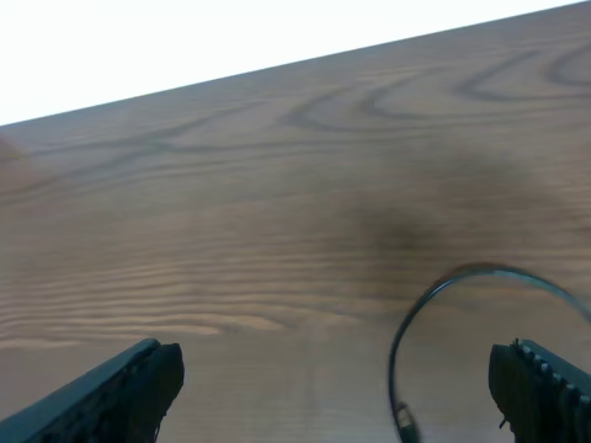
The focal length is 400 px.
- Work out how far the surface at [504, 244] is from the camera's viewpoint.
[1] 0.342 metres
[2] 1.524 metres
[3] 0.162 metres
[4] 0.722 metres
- [1] 0.342 metres
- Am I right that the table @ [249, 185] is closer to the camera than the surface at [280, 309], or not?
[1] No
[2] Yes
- [1] No
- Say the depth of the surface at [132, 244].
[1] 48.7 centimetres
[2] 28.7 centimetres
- [1] 48.7 centimetres
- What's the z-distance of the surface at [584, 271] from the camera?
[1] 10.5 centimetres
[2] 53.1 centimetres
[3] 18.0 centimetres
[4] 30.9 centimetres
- [4] 30.9 centimetres
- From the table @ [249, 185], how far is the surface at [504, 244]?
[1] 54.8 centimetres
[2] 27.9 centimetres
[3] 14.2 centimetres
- [2] 27.9 centimetres
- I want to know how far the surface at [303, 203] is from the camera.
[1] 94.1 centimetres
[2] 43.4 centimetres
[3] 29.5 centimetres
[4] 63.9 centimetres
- [2] 43.4 centimetres
